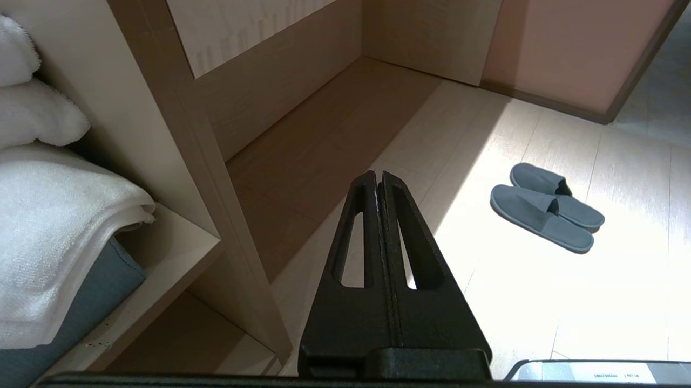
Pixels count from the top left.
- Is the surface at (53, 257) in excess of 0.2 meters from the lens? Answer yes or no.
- Yes
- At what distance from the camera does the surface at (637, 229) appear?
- Roughly 0.914 meters
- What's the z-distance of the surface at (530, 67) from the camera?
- Roughly 1.237 meters
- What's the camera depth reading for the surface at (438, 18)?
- Roughly 1.279 meters
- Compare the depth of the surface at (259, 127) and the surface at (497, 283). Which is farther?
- The surface at (259, 127)
